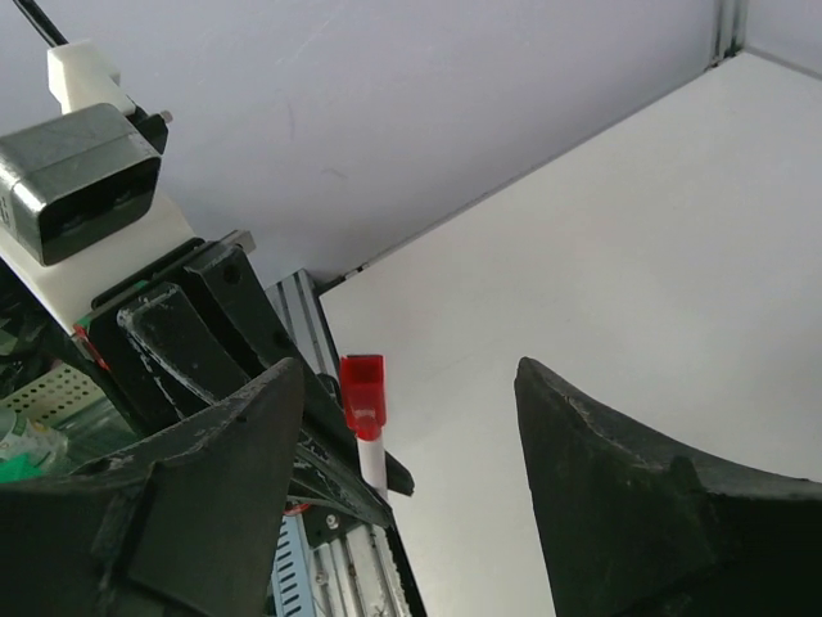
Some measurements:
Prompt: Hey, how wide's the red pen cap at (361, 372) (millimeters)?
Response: The red pen cap at (361, 372): about 12 mm.

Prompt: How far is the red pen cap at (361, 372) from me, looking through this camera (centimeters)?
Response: It's 15.1 cm away.

